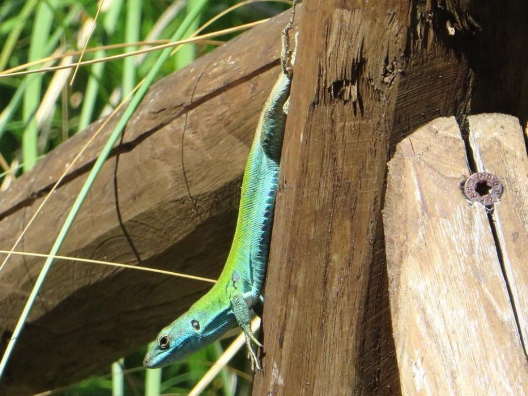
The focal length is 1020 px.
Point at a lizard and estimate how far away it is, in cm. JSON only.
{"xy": [243, 245], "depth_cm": 26.2}
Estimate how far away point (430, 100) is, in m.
0.211
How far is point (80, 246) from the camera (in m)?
0.291
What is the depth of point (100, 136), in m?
0.293
